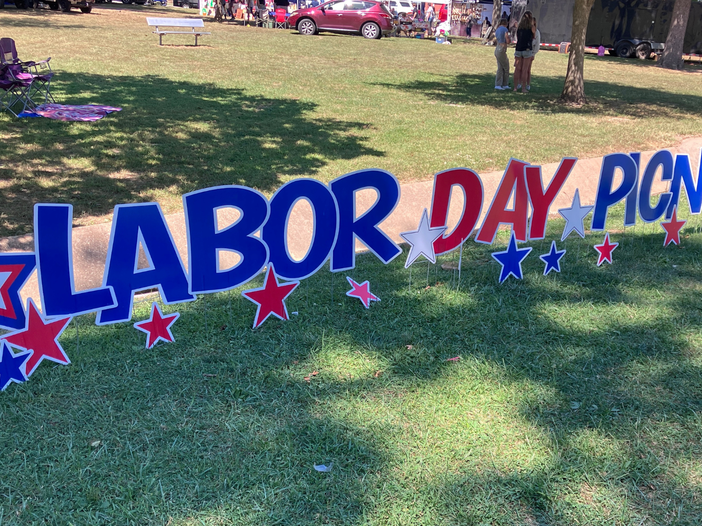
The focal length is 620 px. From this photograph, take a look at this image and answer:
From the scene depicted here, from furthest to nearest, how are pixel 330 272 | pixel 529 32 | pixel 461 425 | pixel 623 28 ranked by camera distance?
pixel 623 28 → pixel 529 32 → pixel 330 272 → pixel 461 425

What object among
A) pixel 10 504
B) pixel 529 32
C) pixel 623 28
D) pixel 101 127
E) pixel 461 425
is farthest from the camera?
pixel 623 28

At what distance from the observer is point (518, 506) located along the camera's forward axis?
8.48 feet

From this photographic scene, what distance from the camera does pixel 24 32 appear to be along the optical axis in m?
18.9

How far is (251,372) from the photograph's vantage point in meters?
3.46

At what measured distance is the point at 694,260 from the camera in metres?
5.27

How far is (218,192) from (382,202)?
1.14 meters

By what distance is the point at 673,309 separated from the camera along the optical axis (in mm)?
4359

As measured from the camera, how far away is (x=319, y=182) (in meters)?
3.79

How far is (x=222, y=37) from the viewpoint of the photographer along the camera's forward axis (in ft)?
72.2

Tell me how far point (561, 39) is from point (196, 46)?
18563mm

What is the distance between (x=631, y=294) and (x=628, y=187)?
1.05 m

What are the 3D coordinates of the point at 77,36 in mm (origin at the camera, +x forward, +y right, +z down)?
(18974, -8401, -6964)

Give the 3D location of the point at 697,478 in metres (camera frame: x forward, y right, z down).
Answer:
(2.75, 1.54, 0.95)

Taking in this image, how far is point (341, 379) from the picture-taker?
3.42 meters

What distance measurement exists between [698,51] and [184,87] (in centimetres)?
2478

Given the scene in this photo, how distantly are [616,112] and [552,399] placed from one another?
37.6 feet

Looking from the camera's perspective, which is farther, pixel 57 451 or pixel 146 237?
pixel 146 237

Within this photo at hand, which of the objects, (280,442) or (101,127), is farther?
(101,127)

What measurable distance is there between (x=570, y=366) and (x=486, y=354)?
478 mm

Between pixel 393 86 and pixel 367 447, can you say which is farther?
pixel 393 86

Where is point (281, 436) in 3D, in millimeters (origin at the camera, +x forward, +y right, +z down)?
(2950, -331, 829)

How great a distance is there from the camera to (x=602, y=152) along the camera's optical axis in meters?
9.72
